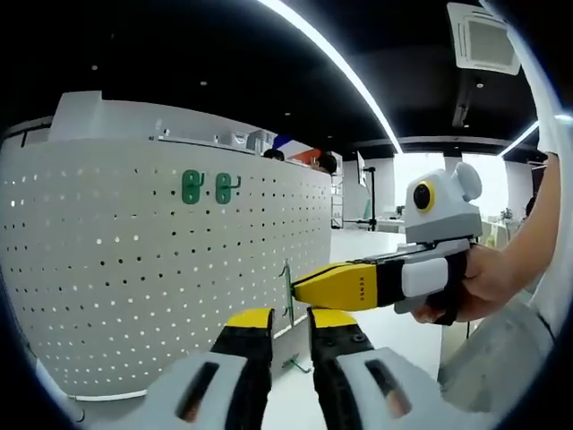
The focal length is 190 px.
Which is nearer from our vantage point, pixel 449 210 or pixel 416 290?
pixel 416 290

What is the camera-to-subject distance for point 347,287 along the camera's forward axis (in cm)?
9.8

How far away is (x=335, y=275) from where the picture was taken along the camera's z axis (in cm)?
10.1

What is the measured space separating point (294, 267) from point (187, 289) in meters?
0.23

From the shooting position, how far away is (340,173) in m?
4.89

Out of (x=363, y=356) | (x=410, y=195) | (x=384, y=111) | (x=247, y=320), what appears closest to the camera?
(x=363, y=356)

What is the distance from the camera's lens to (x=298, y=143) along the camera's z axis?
4.35 metres

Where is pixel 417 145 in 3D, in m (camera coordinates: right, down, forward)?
(3.712, -2.120, 4.240)

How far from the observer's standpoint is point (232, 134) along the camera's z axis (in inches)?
95.85

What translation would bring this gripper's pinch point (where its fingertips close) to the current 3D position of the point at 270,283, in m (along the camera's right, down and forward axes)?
(-0.032, 0.073, 0.223)

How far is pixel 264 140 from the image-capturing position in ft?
9.37

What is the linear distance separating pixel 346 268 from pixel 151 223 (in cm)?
21.5

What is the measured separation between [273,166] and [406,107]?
387.1 cm

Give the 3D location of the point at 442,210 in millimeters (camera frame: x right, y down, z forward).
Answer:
(124, -7, 115)

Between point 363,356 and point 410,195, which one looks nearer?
point 363,356

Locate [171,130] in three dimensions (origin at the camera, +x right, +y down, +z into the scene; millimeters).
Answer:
(-1678, -1266, 2107)

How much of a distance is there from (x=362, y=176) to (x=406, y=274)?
2.17m

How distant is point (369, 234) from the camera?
5.651 ft

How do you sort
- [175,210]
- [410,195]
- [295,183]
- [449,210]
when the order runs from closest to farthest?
[449,210] → [410,195] → [175,210] → [295,183]

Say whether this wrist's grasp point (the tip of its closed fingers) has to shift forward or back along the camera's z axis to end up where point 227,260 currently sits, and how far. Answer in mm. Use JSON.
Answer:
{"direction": "forward", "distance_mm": 150}

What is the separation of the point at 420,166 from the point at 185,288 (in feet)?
20.03

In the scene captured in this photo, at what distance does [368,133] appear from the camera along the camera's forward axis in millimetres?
4070

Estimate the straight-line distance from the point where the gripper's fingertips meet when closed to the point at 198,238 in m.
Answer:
0.17

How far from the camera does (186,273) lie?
22.2 centimetres

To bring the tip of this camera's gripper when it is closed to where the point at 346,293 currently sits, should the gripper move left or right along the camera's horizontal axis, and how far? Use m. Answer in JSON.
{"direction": "right", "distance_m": 0.035}

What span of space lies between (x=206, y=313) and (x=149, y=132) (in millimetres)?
2743

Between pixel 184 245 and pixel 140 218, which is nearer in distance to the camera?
pixel 140 218
